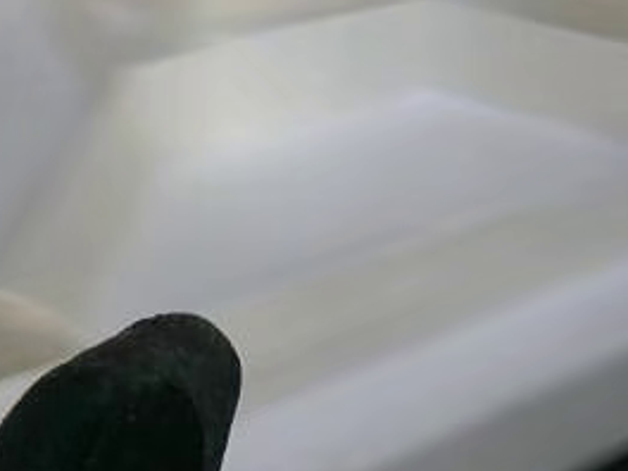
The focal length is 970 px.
Prompt: Between the surface at (29, 403) and the surface at (167, 367), how far is it, in cm? Tell me briefly.
Response: About 1.2cm, straight-line.

Prompt: dist the surface at (124, 391) to the surface at (143, 460), in cm? Tell me briefly.
Response: 0.6cm or so.

Prompt: How far off is the surface at (167, 367) from whoever took this picture, in cm? Tell me briefly.
Response: Approximately 8.6cm.

Prompt: I'd like the distance from the camera to the surface at (29, 403). Give it in cm. Tell me briefly.
Response: Roughly 7.9cm.

Prompt: I need to know: is the surface at (143, 460) over 5cm from the camera?
Response: Yes.

Prompt: What's the depth of the surface at (124, 391) in this frame, in cm? Tell me briefly.
Response: Depth: 7.9cm.

